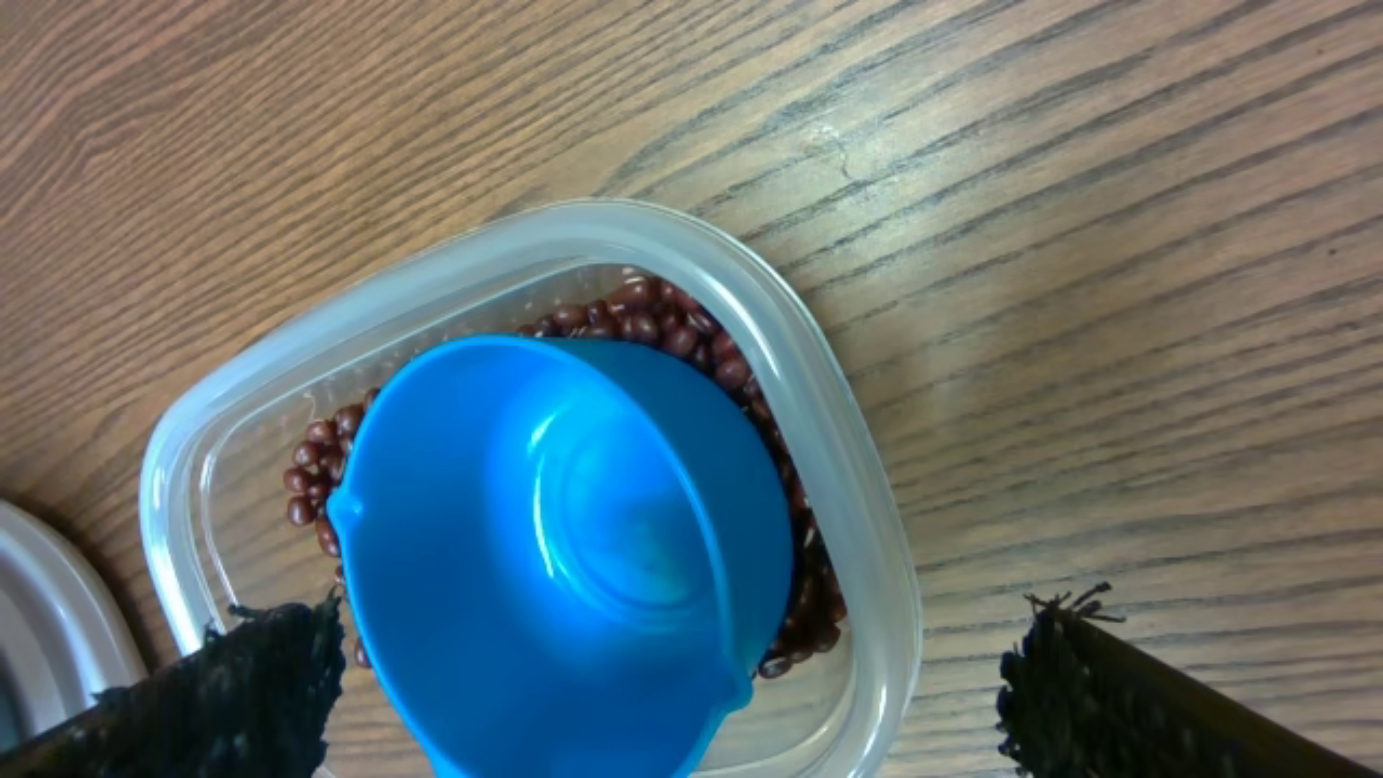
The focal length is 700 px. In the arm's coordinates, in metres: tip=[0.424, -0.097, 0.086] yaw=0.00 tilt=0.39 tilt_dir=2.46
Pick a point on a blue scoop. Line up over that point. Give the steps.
Blue scoop: at (558, 506)
Spot straight below the gripper: (723, 578)
Offset right in the picture ≈ -0.052 m
Offset up in the picture ≈ -0.009 m (measured in the arm's xy plane; from this camera angle, the point appears above the landing spot)
Picture right, in the arm's axes = (cos(yaw), sin(yaw)) = (cos(0.00), sin(0.00)) = (1.000, 0.000)
Picture up, in the arm's axes = (-sin(yaw), cos(yaw)) = (0.000, 1.000)
Move = offset right * picture right + offset up * picture up = -0.052 * (1.000, 0.000) + (-0.009) * (0.000, 1.000) = (-0.052, -0.009) m
Target = tip + move = (0.424, -0.097) + (-0.052, -0.009) = (0.372, -0.106) m
Length of the move = sqrt((-0.052)^2 + (-0.009)^2) = 0.053 m
Already lined up (within 0.02 m)? 0.053 >= 0.02, so no
